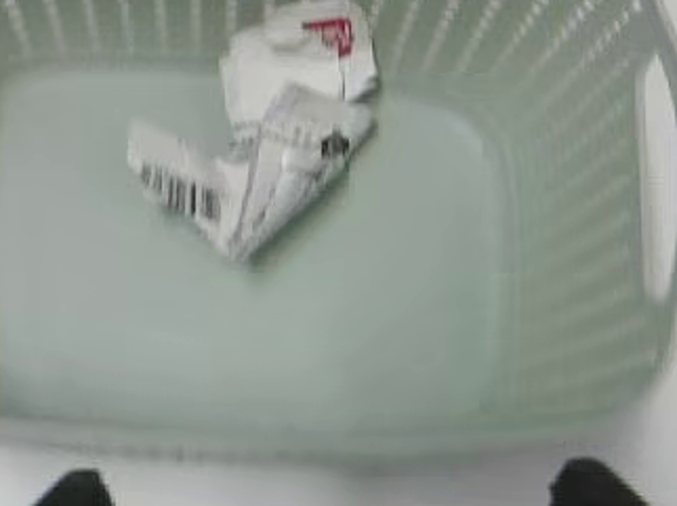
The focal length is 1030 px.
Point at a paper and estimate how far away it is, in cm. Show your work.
Pixel: (263, 154)
Opposite edges: (169, 211), (371, 37)
Size in pixels = sqrt((371 - 169)**2 + (211 - 37)**2) = 267 px
True size ~ 7.8 cm
Distance from the camera = focal length * true size / size in pixels = 1030 * 7.8 / 267 = 30.1 cm
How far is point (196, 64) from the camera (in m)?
0.314
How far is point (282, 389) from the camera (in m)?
0.305
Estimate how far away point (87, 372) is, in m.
0.298
